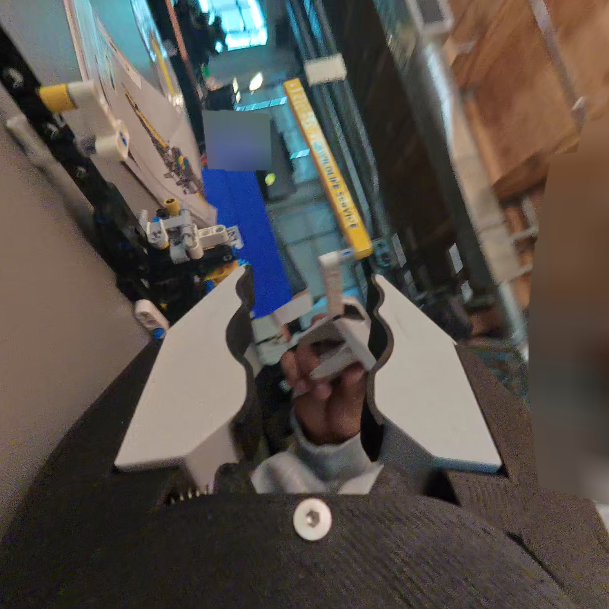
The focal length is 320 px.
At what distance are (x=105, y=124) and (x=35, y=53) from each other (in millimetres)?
76

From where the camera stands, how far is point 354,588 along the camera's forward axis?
0.043 metres

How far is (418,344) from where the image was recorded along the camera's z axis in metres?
0.090

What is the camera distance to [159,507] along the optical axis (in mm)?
56

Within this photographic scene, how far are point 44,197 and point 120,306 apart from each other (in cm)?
5.4

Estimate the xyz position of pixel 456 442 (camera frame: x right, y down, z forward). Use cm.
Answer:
(3.2, 2.9, 6.5)

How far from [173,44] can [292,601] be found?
2856 millimetres

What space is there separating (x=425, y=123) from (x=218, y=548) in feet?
11.824

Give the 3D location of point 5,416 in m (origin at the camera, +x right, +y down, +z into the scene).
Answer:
(-0.074, 0.028, 0.082)

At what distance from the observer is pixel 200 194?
35.1 cm

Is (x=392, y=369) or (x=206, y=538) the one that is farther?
(x=392, y=369)

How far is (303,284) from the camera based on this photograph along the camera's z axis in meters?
0.620

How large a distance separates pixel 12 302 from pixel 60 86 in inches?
2.93

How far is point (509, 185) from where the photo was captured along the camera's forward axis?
278.4cm

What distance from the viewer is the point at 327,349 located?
29.6 centimetres

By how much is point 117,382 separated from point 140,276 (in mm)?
110

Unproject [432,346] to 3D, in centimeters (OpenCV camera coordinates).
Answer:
(3.7, 1.2, 9.0)

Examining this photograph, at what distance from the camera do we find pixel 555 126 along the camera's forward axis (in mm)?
2584

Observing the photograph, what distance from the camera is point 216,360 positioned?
0.087 metres

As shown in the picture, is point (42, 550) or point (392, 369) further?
point (392, 369)
